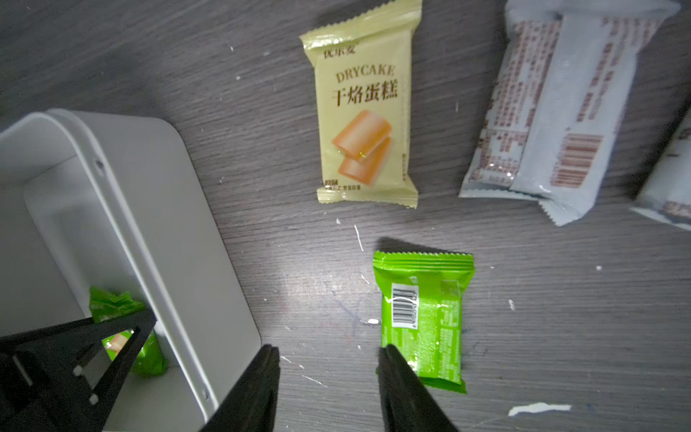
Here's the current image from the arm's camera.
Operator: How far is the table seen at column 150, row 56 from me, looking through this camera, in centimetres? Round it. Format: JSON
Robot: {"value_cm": 15}
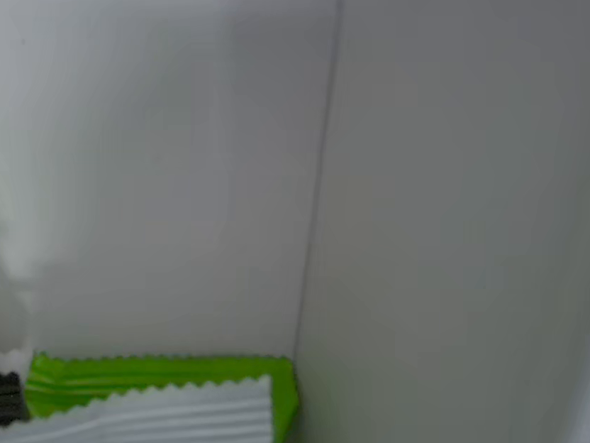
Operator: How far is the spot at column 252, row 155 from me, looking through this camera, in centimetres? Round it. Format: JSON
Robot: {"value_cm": 9}
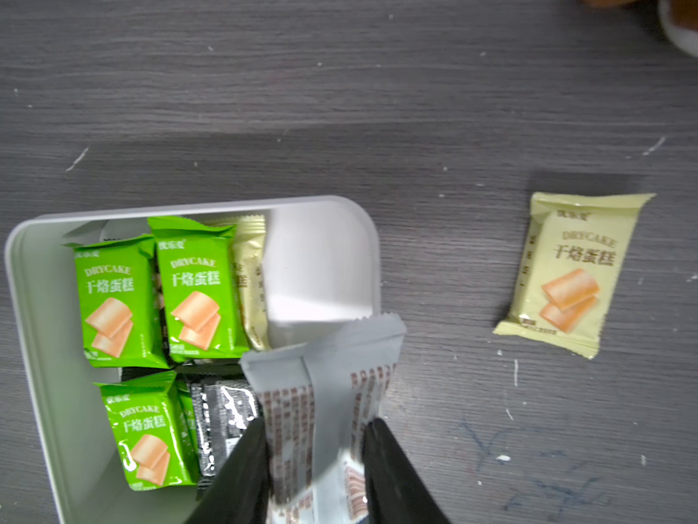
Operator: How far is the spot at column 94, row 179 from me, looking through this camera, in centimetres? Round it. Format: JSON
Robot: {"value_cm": 19}
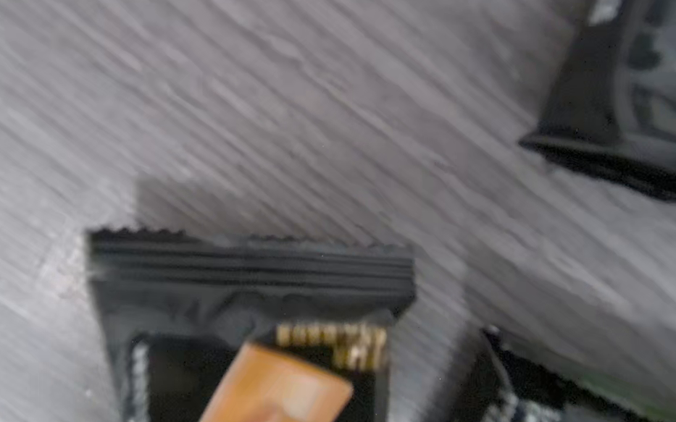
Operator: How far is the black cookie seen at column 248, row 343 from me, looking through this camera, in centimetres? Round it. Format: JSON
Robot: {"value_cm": 7}
